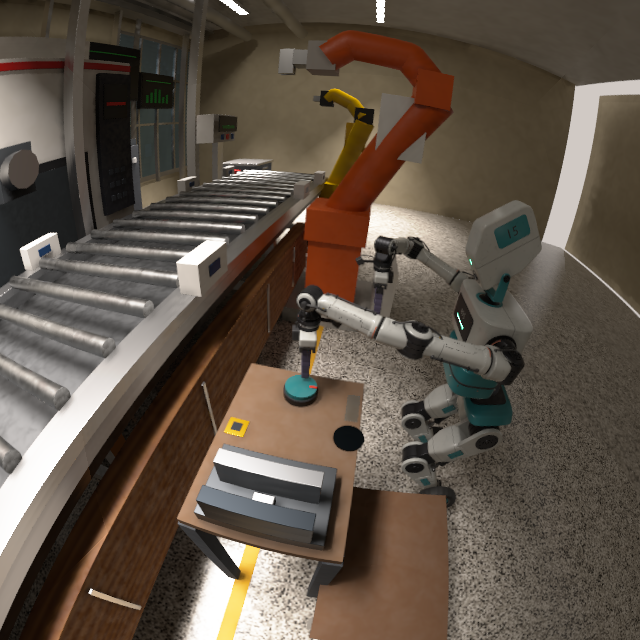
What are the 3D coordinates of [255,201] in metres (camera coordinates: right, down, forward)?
(-0.528, -0.970, 2.419)

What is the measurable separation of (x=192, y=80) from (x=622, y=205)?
27.401ft

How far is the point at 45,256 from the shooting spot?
1386 mm

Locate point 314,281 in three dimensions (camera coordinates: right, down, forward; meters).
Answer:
(-0.047, -0.332, 2.706)

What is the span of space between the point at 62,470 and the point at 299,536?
23.40 inches

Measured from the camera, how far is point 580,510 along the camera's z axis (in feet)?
4.115

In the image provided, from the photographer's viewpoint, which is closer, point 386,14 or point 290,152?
point 386,14

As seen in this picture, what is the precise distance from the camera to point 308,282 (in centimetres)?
272.0

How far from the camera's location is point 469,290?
3.303 feet

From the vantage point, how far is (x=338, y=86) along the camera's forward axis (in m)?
5.921

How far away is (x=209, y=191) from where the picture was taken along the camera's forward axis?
289.2 cm

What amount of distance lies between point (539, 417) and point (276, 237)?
2520 millimetres

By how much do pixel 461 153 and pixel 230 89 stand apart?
19.401 ft

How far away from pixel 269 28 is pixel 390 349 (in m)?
7.950

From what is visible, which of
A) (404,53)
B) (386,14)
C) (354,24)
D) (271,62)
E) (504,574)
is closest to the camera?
(504,574)

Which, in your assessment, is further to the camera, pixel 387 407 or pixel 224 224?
pixel 387 407

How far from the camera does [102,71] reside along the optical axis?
155.3 cm

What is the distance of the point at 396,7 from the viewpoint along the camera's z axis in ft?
12.330

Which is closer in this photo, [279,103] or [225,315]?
[225,315]

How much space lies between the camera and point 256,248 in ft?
6.203

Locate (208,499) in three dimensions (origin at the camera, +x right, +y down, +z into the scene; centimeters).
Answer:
(-22.2, 35.7, 53.0)

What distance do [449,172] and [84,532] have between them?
27.039 ft

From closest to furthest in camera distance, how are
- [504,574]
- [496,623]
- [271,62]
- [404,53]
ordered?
[496,623]
[504,574]
[404,53]
[271,62]
